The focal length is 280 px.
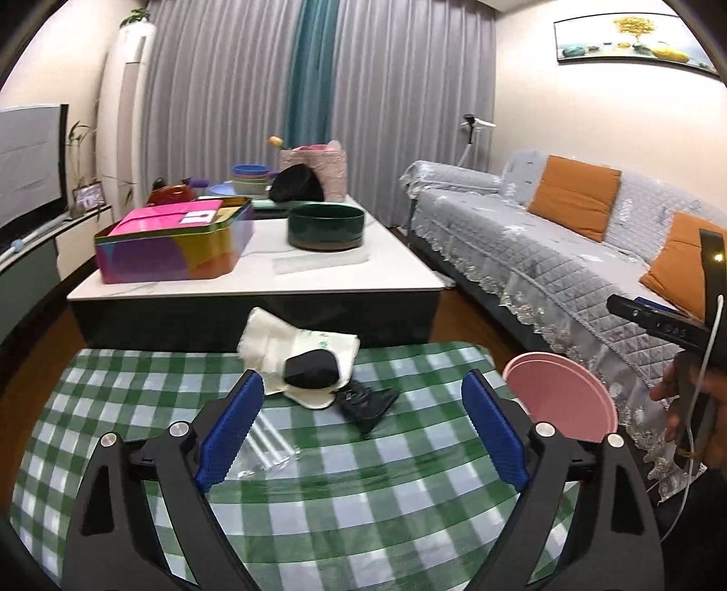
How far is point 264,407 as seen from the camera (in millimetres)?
291

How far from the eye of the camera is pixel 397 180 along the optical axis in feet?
6.975

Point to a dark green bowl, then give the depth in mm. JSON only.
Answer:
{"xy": [325, 226], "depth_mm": 444}

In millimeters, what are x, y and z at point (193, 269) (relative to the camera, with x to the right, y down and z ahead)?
(-230, -37, 326)

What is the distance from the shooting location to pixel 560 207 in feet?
3.718

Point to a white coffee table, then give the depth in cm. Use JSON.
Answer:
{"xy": [255, 273], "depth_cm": 36.6}

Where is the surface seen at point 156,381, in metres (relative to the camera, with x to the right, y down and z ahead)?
(-0.278, 0.114, 0.286)

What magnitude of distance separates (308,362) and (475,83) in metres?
2.662

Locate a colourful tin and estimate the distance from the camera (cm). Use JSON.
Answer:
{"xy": [173, 241], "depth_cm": 30.1}

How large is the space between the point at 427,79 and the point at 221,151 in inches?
67.97

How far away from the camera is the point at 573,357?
62.4 cm

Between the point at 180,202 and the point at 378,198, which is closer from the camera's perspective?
the point at 180,202

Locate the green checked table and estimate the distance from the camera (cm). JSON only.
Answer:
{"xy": [346, 491], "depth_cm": 21.3}

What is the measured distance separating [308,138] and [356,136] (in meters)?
0.380

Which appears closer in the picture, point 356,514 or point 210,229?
point 356,514

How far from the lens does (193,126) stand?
1.523 metres

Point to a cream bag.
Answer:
[296, 353]

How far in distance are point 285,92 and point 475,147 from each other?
5.128 feet

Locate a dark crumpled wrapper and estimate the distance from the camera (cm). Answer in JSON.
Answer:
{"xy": [368, 400], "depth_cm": 29.7}

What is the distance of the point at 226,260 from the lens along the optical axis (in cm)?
35.1

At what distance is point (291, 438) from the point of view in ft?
0.855

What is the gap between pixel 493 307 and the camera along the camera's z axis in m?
1.013

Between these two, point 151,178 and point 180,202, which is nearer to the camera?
point 180,202
